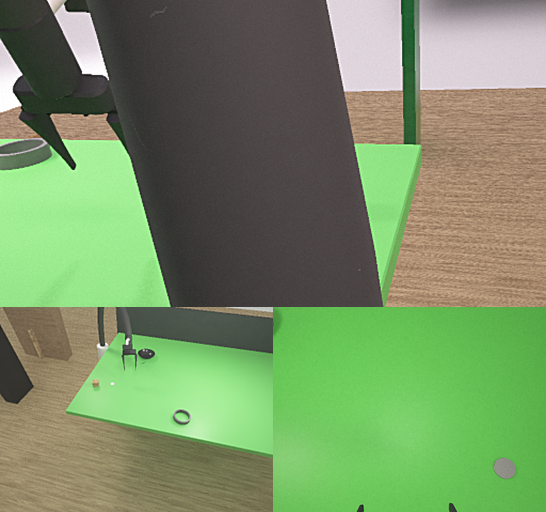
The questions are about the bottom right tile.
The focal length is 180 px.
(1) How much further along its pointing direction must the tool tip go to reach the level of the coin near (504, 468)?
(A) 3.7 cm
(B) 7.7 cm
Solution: (B)
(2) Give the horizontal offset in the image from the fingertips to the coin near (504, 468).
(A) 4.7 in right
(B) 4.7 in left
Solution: (A)
